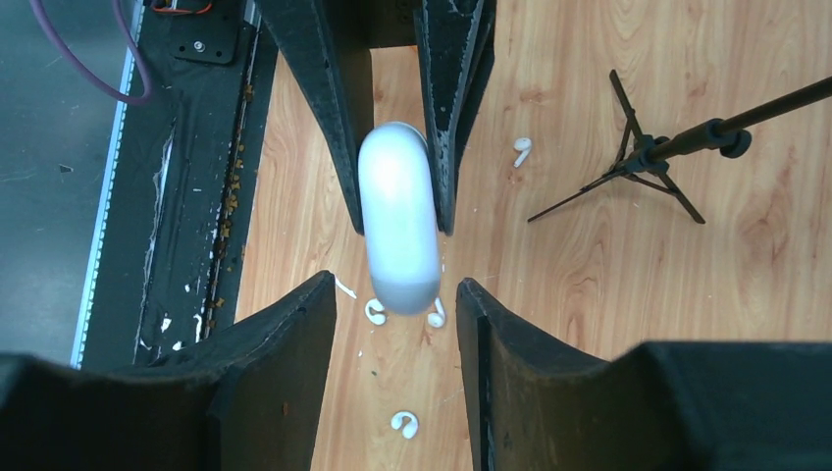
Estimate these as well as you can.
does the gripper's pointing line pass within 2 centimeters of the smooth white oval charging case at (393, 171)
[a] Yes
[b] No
[b] No
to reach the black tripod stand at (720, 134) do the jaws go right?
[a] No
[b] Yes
[b] Yes
